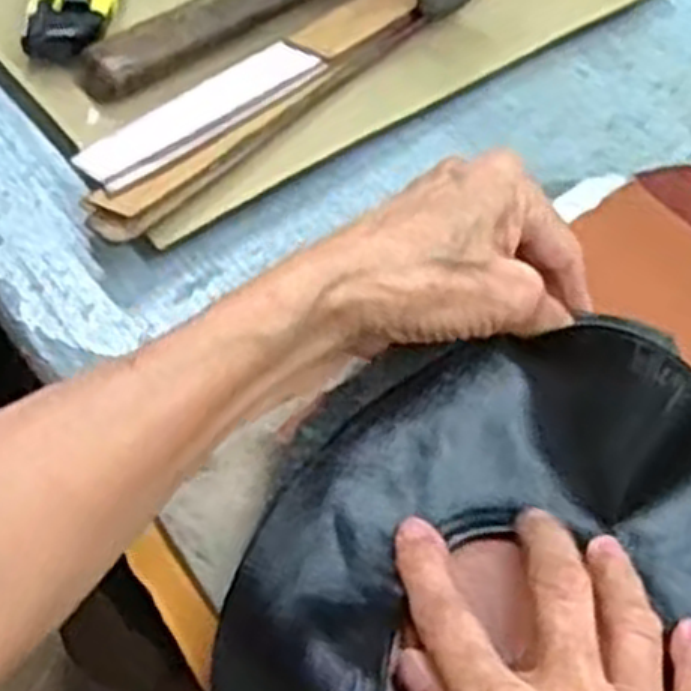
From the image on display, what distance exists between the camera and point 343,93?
501 mm

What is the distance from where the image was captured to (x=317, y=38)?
0.511 metres

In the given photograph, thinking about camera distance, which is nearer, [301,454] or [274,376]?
[274,376]

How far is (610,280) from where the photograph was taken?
44.7 cm

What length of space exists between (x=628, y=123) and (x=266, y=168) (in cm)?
17.5

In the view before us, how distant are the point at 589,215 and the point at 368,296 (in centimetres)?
15.3

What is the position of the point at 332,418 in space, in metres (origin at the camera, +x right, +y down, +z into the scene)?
(-0.004, 0.025, 0.401)

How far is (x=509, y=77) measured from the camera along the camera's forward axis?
1.767 ft

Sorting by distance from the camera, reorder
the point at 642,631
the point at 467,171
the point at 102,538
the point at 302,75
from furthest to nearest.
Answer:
the point at 302,75
the point at 467,171
the point at 642,631
the point at 102,538

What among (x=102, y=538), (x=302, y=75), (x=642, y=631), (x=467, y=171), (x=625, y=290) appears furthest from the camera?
(x=302, y=75)

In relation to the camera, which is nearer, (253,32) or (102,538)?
(102,538)

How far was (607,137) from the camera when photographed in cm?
52.9

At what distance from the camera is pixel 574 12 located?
1.821 feet

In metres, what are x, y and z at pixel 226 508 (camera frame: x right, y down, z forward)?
(-0.042, 0.057, 0.405)

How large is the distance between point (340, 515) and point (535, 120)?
23.4cm

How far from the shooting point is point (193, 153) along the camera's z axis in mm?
465

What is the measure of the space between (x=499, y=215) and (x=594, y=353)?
2.29 inches

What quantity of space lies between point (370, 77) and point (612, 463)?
0.700 feet

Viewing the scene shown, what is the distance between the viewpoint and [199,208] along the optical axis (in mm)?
464

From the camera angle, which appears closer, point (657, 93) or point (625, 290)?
point (625, 290)

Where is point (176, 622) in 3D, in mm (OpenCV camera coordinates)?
(-58, 95, 393)

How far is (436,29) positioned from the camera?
1.753ft

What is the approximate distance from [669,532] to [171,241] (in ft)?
0.720
